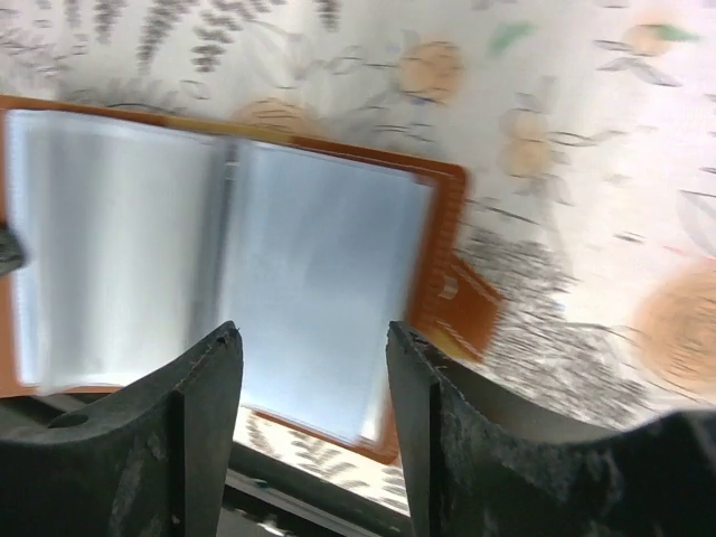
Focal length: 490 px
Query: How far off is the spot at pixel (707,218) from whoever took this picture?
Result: 14.7 cm
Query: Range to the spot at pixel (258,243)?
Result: 16.2 cm
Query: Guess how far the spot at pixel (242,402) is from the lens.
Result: 18.0 cm
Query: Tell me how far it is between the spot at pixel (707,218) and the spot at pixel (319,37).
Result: 12.6 cm
